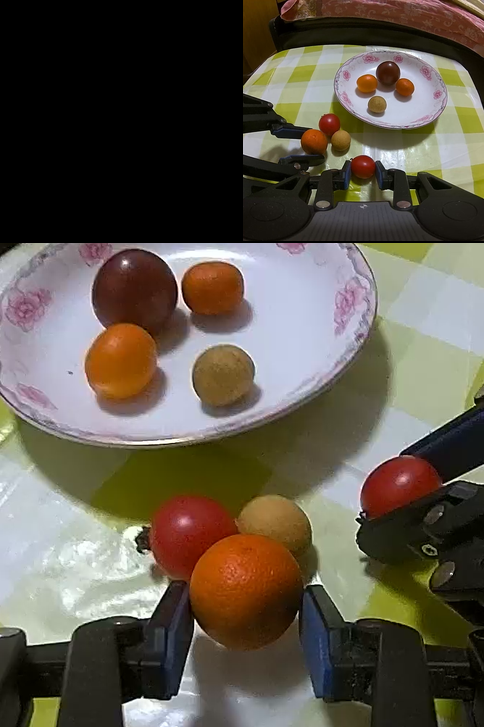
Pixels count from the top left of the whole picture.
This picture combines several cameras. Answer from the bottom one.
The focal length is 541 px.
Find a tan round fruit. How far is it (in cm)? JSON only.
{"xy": [276, 521], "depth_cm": 18.2}
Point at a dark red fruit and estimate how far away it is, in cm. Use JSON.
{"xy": [135, 289], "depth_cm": 23.5}
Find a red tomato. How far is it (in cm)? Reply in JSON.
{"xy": [190, 533], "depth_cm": 17.5}
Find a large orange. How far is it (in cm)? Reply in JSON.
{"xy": [245, 590], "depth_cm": 14.1}
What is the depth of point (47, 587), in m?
0.190
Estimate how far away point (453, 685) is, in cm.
9.4
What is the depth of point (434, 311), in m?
0.266
